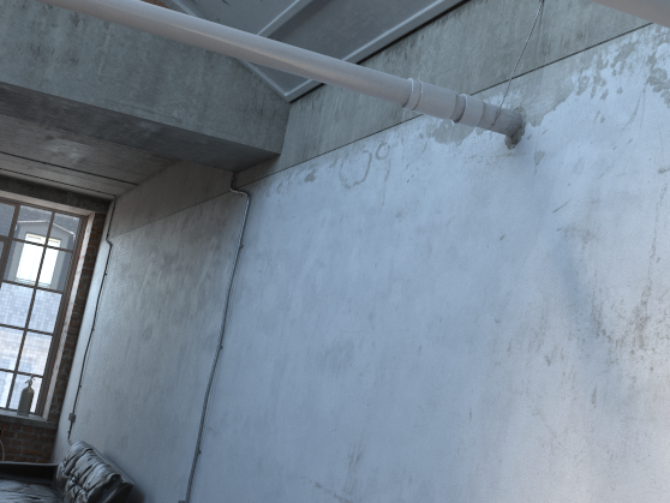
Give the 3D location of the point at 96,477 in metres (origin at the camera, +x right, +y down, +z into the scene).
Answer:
(-1.88, 1.78, 8.55)

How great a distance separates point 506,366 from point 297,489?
197cm

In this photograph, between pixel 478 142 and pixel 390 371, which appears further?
pixel 390 371

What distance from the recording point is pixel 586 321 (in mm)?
3237

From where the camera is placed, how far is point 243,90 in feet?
22.5

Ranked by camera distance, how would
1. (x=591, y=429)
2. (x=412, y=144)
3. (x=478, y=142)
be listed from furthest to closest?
(x=412, y=144) → (x=478, y=142) → (x=591, y=429)

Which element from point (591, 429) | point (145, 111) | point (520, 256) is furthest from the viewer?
point (145, 111)

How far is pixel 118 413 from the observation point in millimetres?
10367

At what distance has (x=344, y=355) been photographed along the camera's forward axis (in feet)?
16.7

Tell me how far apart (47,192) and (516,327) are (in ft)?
38.6

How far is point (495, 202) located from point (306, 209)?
230 cm

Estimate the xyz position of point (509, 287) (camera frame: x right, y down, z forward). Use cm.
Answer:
(61, 12, 372)

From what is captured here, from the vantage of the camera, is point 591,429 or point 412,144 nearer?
point 591,429

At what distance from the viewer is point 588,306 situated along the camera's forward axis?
3.24 m

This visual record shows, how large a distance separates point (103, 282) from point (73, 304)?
138 cm

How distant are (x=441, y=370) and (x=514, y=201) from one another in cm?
73

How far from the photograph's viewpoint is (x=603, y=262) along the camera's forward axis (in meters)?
3.22

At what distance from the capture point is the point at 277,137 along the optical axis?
6.92 meters

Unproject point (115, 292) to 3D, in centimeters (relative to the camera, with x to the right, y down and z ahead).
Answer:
(-251, 46, 1228)

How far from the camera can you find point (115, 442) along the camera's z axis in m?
10.1

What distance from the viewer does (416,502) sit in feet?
13.3

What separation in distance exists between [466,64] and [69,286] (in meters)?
11.7

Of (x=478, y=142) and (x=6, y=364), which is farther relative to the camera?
(x=6, y=364)
